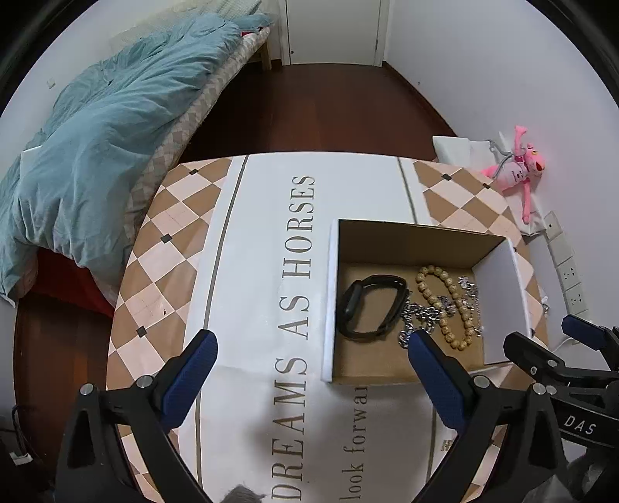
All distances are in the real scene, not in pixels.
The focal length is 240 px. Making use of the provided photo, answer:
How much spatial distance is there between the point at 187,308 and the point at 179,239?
3.59 inches

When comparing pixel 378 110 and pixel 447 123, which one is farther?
pixel 378 110

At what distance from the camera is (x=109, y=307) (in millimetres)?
330

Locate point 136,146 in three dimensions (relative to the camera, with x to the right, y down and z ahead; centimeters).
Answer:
(-29.4, -19.6, 28.3)

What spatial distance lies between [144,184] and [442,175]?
500mm

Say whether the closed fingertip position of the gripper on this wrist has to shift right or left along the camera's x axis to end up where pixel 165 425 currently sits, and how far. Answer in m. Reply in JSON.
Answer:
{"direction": "left", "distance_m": 0.048}

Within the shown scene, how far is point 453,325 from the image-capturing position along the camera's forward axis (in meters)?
0.207

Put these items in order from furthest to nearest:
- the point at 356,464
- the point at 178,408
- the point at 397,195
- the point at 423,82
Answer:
the point at 423,82 > the point at 397,195 > the point at 356,464 > the point at 178,408

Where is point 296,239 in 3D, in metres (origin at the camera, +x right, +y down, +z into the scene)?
(-0.016, -0.025, 0.256)

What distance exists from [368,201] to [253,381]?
0.777ft

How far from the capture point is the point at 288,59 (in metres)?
1.562

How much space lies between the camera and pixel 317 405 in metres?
0.182

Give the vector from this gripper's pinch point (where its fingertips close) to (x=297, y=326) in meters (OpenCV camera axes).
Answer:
(-0.013, 0.024, 0.084)

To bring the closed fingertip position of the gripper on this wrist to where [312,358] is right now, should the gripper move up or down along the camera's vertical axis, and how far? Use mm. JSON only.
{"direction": "down", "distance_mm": 51}

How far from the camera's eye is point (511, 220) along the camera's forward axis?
0.267m

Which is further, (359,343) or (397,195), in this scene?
(397,195)

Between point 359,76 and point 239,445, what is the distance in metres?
2.164

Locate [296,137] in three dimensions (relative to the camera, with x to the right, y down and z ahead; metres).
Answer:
(-0.069, -0.606, 1.035)

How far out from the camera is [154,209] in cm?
28.3

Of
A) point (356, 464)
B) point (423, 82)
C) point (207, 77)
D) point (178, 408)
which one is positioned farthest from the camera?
point (423, 82)

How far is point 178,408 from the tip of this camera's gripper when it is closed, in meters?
0.084

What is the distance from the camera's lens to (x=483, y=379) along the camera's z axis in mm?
62

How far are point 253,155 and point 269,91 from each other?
4.767 ft

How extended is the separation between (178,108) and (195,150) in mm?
752

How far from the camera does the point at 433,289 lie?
0.225m

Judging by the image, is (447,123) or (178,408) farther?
(447,123)

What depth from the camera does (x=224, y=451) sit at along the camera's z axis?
15.9 centimetres
